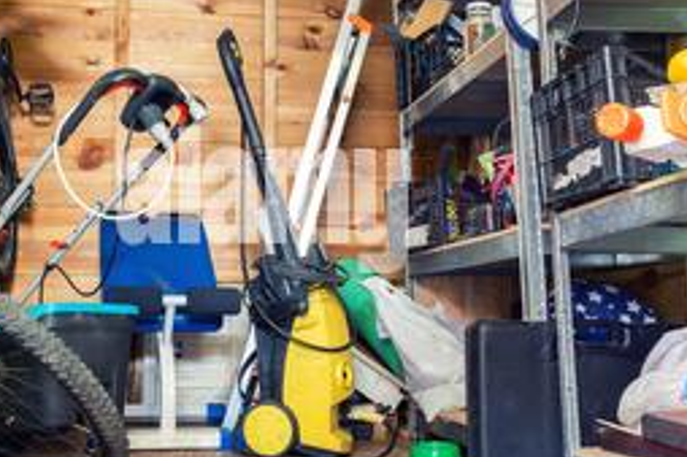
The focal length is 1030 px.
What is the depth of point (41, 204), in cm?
305.2
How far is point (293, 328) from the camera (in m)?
2.447
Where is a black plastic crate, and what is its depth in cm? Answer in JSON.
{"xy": [577, 128], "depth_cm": 182.6}
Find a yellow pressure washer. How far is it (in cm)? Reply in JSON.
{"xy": [290, 323], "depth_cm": 244.7}
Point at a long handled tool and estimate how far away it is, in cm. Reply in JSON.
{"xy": [320, 136], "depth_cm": 289.7}
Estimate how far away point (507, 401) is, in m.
1.831
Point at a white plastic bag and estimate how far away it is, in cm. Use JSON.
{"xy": [423, 347], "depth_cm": 252.7}
